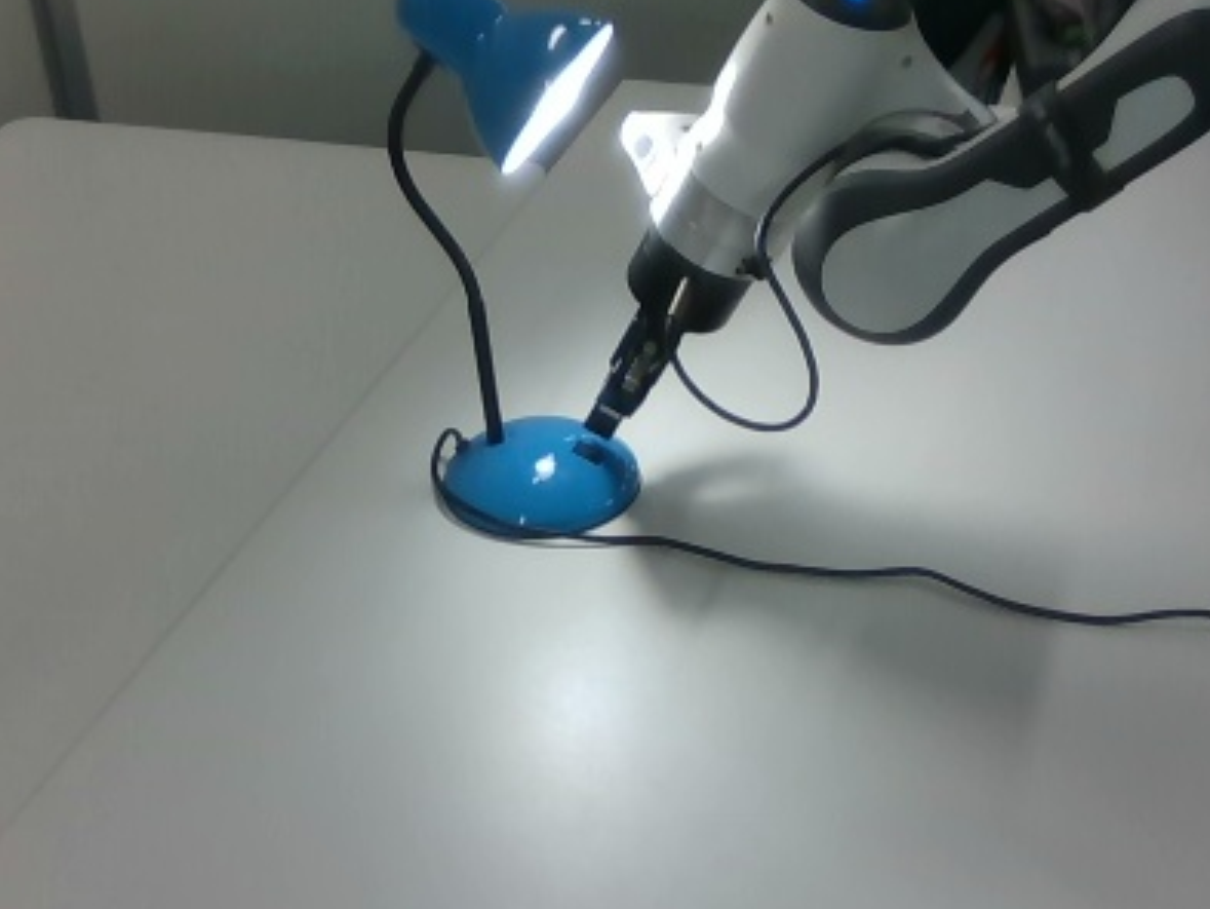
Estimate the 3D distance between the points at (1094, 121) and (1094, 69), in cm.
2.6
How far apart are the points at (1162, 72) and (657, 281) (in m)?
0.340
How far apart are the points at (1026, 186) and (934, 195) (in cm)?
4.7
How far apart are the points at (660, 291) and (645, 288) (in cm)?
1.2
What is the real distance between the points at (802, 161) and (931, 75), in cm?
8.4
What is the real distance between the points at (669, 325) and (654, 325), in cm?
1.0
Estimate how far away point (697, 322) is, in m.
1.177
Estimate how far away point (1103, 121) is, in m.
0.940
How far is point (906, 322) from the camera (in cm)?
101.9
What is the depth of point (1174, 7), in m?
0.920
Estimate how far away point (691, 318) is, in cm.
117.5
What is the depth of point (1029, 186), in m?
0.965
